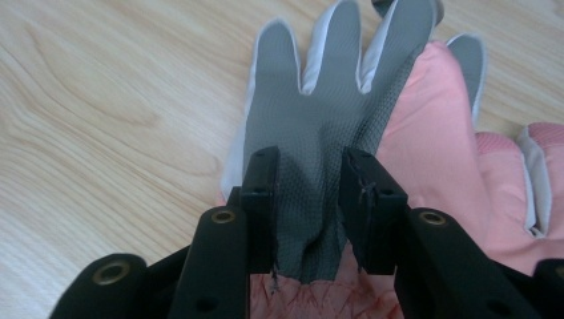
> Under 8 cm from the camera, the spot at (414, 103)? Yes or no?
no
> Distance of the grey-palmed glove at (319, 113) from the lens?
Roughly 10.2 cm.
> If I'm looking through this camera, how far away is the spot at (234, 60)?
The spot at (234, 60) sits about 16.4 cm away.
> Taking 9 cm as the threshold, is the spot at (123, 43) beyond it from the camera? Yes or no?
yes
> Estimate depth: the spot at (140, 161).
13.7 cm, roughly.
